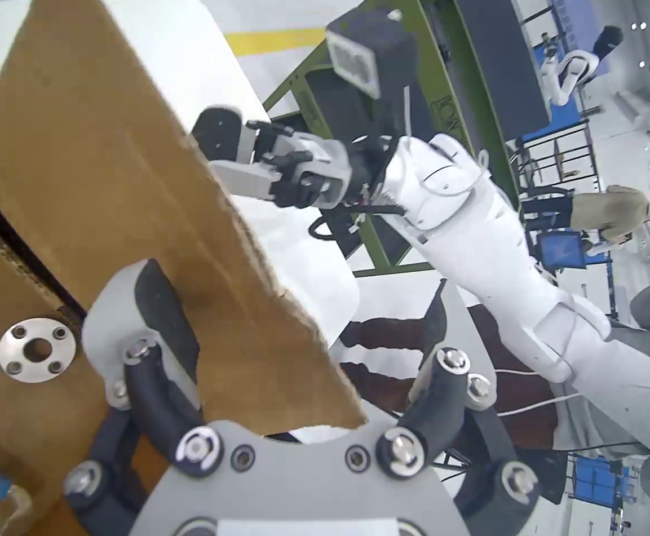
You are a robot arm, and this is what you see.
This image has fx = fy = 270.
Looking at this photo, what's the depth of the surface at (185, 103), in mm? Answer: About 346 mm.
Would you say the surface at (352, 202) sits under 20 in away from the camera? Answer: yes
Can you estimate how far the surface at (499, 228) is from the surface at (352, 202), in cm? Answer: Approximately 17.8 cm.
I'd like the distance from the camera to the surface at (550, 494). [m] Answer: 0.863 m.
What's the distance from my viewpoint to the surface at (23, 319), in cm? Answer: Close to 20.4 cm.
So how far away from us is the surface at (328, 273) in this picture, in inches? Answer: About 18.8 in from the camera.
